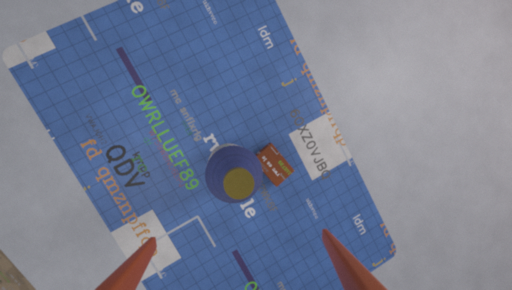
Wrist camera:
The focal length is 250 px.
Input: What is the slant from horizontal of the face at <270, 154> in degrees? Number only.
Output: 0
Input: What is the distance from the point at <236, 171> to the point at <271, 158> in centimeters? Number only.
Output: 19
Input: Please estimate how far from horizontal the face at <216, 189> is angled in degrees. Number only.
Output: 61
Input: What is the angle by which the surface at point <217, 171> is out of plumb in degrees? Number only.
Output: 29
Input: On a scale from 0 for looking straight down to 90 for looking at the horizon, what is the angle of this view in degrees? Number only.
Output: 10
